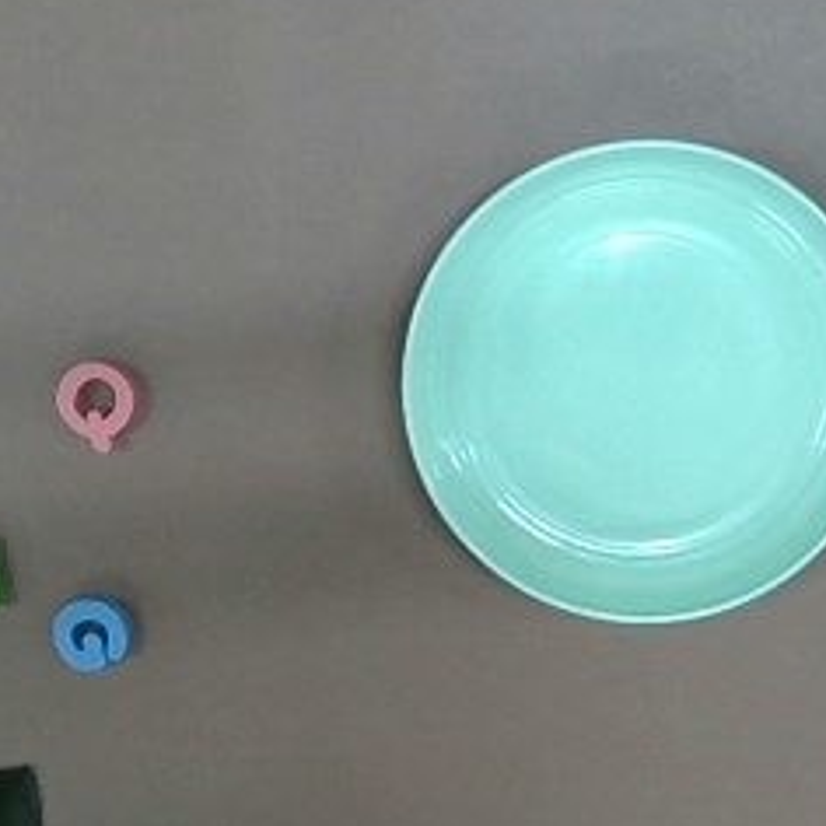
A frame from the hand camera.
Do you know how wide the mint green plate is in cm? Approximately 19.8 centimetres
